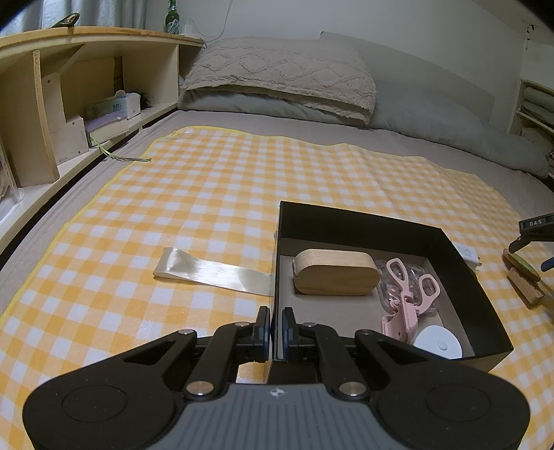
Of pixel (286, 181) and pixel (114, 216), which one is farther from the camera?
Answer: pixel (286, 181)
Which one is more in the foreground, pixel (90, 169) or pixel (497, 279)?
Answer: pixel (497, 279)
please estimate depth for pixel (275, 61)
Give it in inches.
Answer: 27.9
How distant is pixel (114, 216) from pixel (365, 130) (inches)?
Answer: 33.5
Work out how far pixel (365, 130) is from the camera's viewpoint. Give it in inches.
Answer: 32.3
